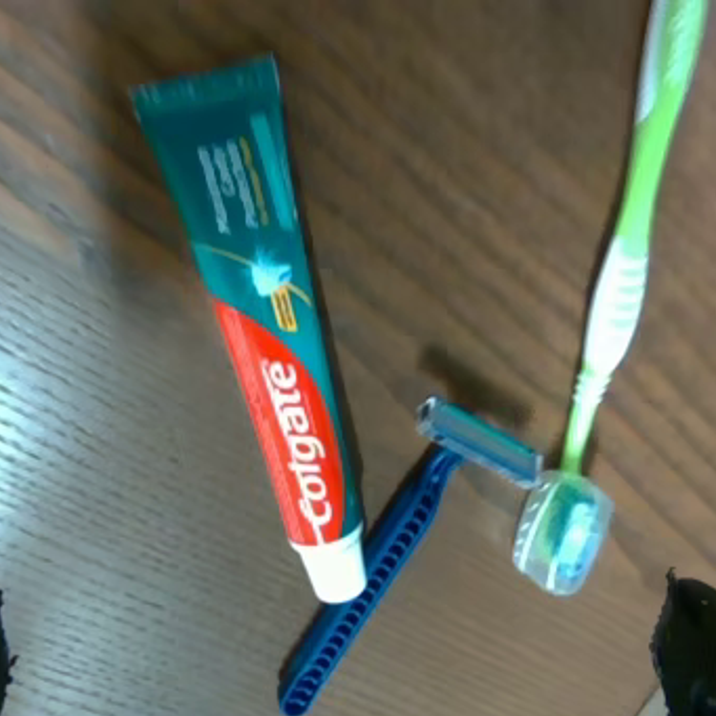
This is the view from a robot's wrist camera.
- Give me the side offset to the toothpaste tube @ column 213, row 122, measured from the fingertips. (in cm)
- 2.4 cm left to line up with the toothpaste tube @ column 213, row 122.
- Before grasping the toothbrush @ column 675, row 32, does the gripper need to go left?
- Nope
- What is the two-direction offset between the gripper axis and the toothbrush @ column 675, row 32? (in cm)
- To line the gripper up with the toothbrush @ column 675, row 32 in its own frame, it should move 9.4 cm right and 7.6 cm up.
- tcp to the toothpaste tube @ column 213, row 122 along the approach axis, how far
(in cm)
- Estimated 9.9 cm.
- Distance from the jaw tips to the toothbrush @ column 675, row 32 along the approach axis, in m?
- Roughly 0.130 m ahead of the tips.
